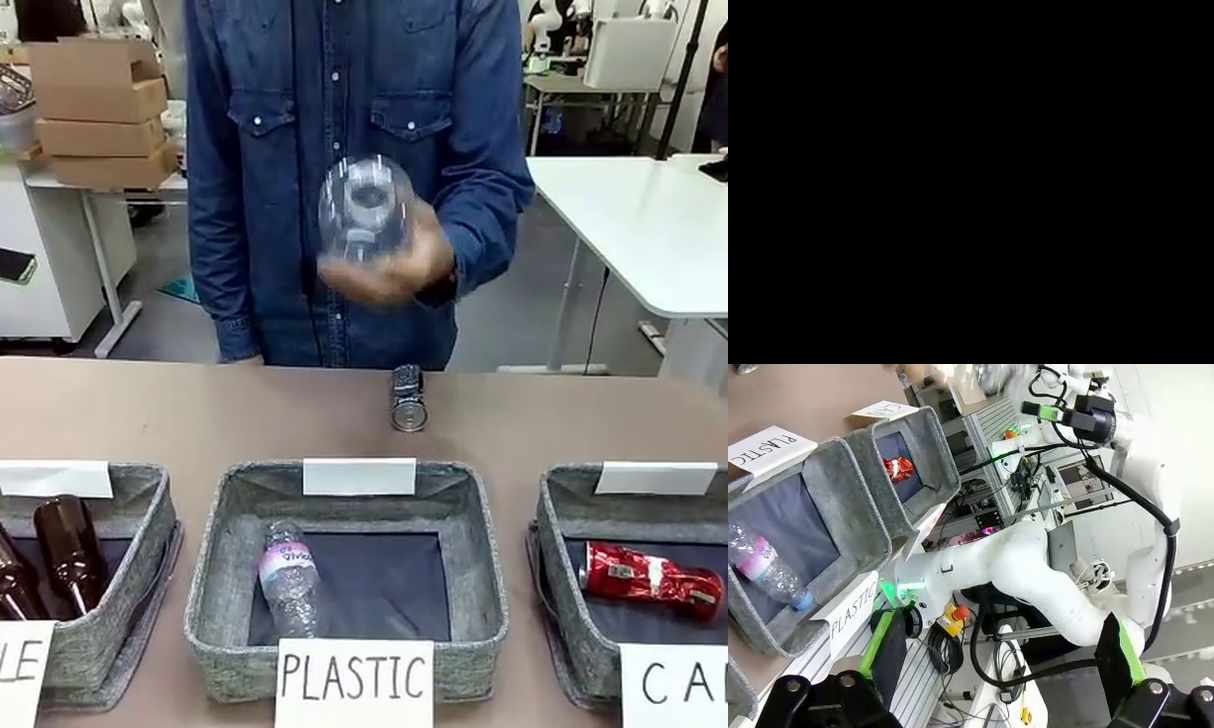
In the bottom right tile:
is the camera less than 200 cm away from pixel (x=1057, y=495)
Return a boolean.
False
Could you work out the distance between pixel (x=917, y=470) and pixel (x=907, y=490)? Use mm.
63 mm.
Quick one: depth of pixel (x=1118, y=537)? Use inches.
126.3 in.
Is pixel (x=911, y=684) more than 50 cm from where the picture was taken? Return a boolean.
True
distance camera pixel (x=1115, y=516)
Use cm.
310.6 cm.
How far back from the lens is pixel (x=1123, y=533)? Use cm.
317.6 cm.
